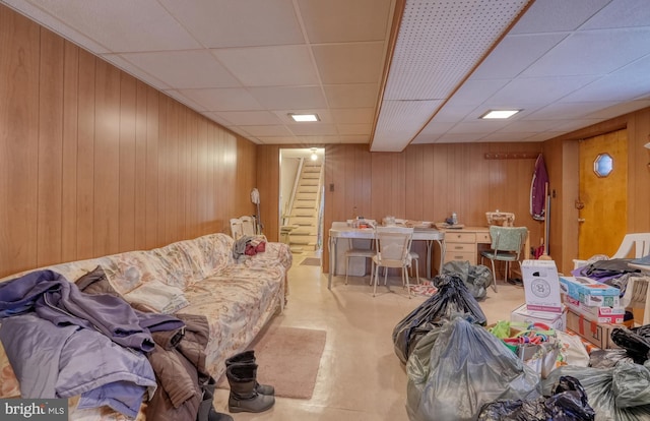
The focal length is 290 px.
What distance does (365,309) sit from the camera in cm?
334

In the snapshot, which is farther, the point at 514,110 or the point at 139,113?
the point at 514,110

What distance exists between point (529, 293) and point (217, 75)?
2921mm

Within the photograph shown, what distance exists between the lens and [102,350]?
1161 millimetres

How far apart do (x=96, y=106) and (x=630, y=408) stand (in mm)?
3412

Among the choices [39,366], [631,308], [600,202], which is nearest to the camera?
[39,366]

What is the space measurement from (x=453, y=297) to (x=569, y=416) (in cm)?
106

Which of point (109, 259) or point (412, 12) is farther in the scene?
point (109, 259)

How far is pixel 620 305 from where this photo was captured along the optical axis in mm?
1969

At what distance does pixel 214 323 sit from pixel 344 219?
3534 mm

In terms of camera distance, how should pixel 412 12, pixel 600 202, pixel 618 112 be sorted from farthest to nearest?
pixel 600 202 > pixel 618 112 > pixel 412 12

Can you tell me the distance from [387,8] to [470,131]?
3.12 meters

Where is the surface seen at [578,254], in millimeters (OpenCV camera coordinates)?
(3713, 647, 4246)

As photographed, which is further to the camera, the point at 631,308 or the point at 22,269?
the point at 631,308

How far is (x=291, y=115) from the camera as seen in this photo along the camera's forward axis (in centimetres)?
348

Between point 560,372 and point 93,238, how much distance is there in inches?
117

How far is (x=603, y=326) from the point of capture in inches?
73.5

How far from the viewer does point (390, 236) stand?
3771mm

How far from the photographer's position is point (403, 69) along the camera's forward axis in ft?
6.56

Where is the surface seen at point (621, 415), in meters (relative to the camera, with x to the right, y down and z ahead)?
(1.21, 0.84, 1.19)

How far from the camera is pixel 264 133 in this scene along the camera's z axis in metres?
4.44

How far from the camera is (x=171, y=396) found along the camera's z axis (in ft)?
4.08

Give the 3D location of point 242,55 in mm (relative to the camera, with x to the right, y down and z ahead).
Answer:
(-588, -1100, 2059)
